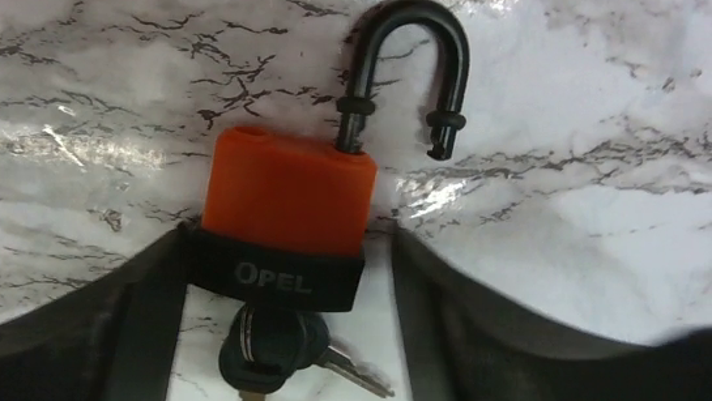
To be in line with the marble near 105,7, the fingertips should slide 5 centimetres left.
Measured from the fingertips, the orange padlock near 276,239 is 2 centimetres away.
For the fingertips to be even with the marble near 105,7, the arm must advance 3 centimetres.
